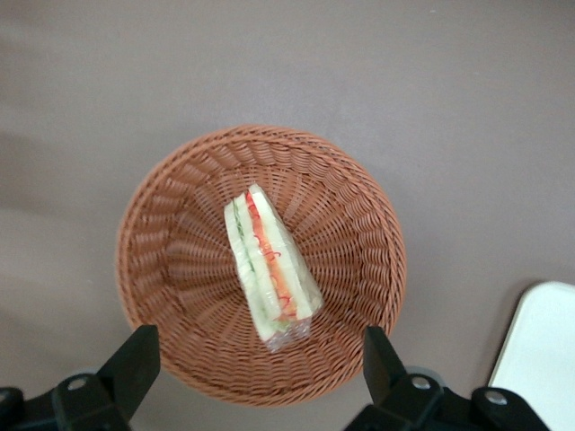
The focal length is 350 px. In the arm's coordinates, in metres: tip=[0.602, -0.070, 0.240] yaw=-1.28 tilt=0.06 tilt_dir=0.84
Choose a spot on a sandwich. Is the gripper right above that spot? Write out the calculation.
Sandwich: at (269, 269)
Going straight down, the gripper lands at: (279, 263)
Error right in the picture ≈ -0.009 m
Error up in the picture ≈ -0.006 m
Picture right, in the arm's axes = (cos(yaw), sin(yaw)) = (cos(-1.28), sin(-1.28)) = (0.287, -0.958)
Picture up, in the arm's axes = (-sin(yaw), cos(yaw)) = (0.958, 0.287)
Move = error right × picture right + error up × picture up = -0.009 × (0.287, -0.958) + (-0.006) × (0.958, 0.287) = (-0.008, 0.007) m
Goal = tip + move = (0.602, -0.070) + (-0.008, 0.007) = (0.594, -0.063) m
Distance to move = √((-0.008)² + 0.007²) = 0.011 m
Lined up (within 0.02 m)? 0.011 < 0.02, so yes
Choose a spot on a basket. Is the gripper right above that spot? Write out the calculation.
Basket: at (180, 161)
Going straight down, the gripper lands at: (279, 263)
Error right in the picture ≈ -0.096 m
Error up in the picture ≈ 0.089 m
Picture right, in the arm's axes = (cos(yaw), sin(yaw)) = (cos(-1.28), sin(-1.28)) = (0.287, -0.958)
Picture up, in the arm's axes = (-sin(yaw), cos(yaw)) = (0.958, 0.287)
Move = error right × picture right + error up × picture up = -0.096 × (0.287, -0.958) + 0.089 × (0.958, 0.287) = (0.058, 0.118) m
Goal = tip + move = (0.602, -0.070) + (0.058, 0.118) = (0.660, 0.048) m
Distance to move = √(0.058² + 0.118²) = 0.131 m
Lined up (within 0.02 m)? 0.131 ≥ 0.02, so no
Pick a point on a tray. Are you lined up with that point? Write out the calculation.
Tray: at (544, 358)
Going straight down, the gripper lands at: (279, 263)
Error right in the picture ≈ 0.304 m
Error up in the picture ≈ -0.140 m
Picture right, in the arm's axes = (cos(yaw), sin(yaw)) = (cos(-1.28), sin(-1.28)) = (0.287, -0.958)
Picture up, in the arm's axes = (-sin(yaw), cos(yaw)) = (0.958, 0.287)
Move = error right × picture right + error up × picture up = 0.304 × (0.287, -0.958) + (-0.140) × (0.958, 0.287) = (-0.047, -0.331) m
Goal = tip + move = (0.602, -0.070) + (-0.047, -0.331) = (0.555, -0.401) m
Distance to move = √((-0.047)² + (-0.331)²) = 0.334 m
Lined up (within 0.02 m)? 0.334 ≥ 0.02, so no
